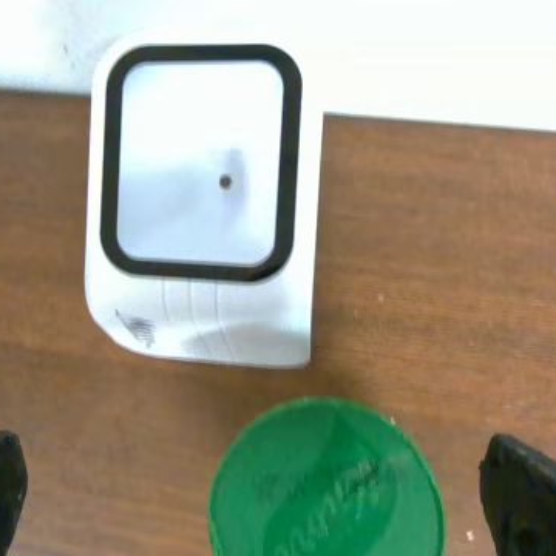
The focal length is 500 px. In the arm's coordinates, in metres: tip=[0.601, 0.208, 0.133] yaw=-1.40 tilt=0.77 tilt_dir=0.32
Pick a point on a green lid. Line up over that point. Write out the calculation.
Green lid: at (325, 487)
Spot straight below the gripper: (275, 455)
Error right in the picture: about 0.014 m
Error up in the picture: about -0.008 m
Picture right, in the arm's axes = (cos(yaw), sin(yaw)) = (cos(-1.40), sin(-1.40)) = (0.170, -0.985)
Picture up, in the arm's axes = (-sin(yaw), cos(yaw)) = (0.985, 0.170)
Move = error right * picture right + error up * picture up = 0.014 * (0.170, -0.985) + (-0.008) * (0.985, 0.170) = (-0.005, -0.015) m
New position = tip + move = (0.601, 0.208) + (-0.005, -0.015) = (0.596, 0.193) m
Length of the move = sqrt((-0.005)^2 + (-0.015)^2) = 0.016 m
Lined up before the move (within 0.02 m)? 0.016 < 0.02, so yes
